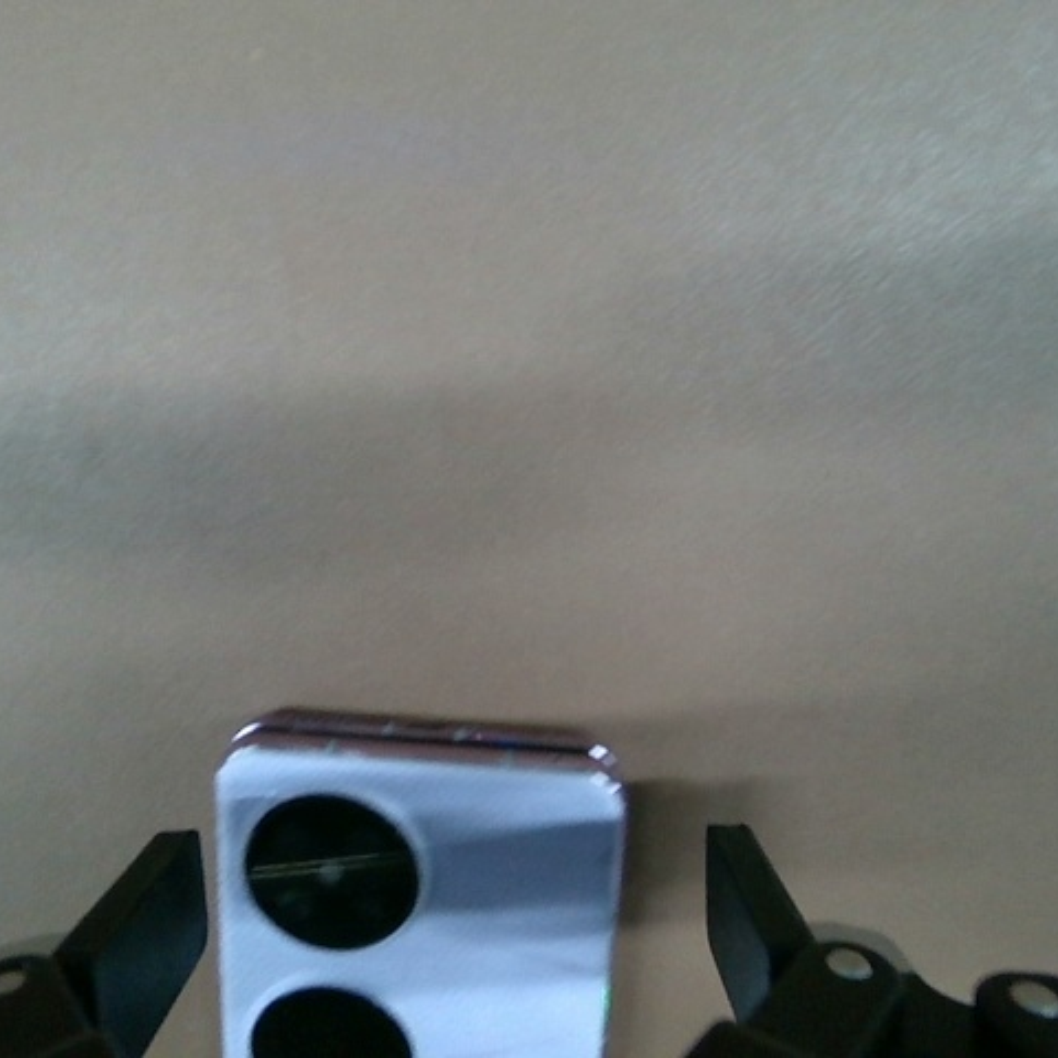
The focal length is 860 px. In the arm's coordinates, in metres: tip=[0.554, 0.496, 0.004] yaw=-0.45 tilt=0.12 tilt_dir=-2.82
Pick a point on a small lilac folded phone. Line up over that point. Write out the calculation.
Small lilac folded phone: at (422, 882)
Spot straight below the gripper: (456, 842)
Gap right in the image ~ -0.005 m
Gap up in the image ~ -0.003 m
Image right, in the arm's axes = (cos(yaw), sin(yaw)) = (cos(-0.45), sin(-0.45)) = (0.900, -0.435)
Image up, in the arm's axes = (-sin(yaw), cos(yaw)) = (0.435, 0.900)
Move = gap right * image right + gap up * image up = -0.005 * (0.900, -0.435) + (-0.003) * (0.435, 0.900) = (-0.006, -0.001) m
New position = tip + move = (0.554, 0.496) + (-0.006, -0.001) = (0.548, 0.495) m
Distance to move = sqrt((-0.006)**2 + (-0.001)**2) = 0.006 m
Lined up already (within 0.02 m)? 0.006 < 0.02, so yes
